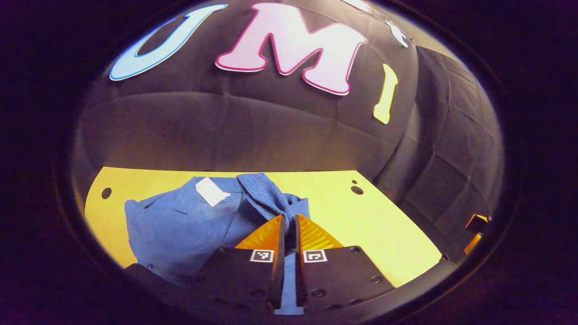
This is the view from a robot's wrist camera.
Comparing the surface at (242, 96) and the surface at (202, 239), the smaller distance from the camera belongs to the surface at (202, 239).
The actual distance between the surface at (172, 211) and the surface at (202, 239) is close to 102 millimetres.
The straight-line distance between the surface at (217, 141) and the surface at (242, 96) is 144 millimetres.
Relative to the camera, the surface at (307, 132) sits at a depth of 408 millimetres.
